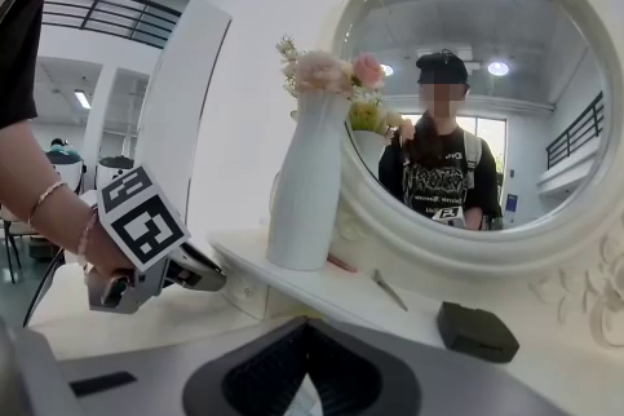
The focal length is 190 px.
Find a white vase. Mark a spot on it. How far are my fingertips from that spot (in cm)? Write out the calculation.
Where the fingertips would meet: pixel (304, 316), depth ~ 10.7 cm
White vase: pixel (302, 216), depth ~ 23.7 cm
Ahead = object depth - fingertip depth = 23.7 - 10.7 = 13.0 cm
Right of the fingertips ~ -1.0 cm
Down from the fingertips ~ -6.3 cm
Straight-line distance = sqrt(ahead**2 + right**2 + down**2) = sqrt(13.0**2 + (-1.0)**2 + (-6.3)**2) = 14.5 cm
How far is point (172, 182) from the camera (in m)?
0.78
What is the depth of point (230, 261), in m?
0.26
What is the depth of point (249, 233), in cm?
39.5
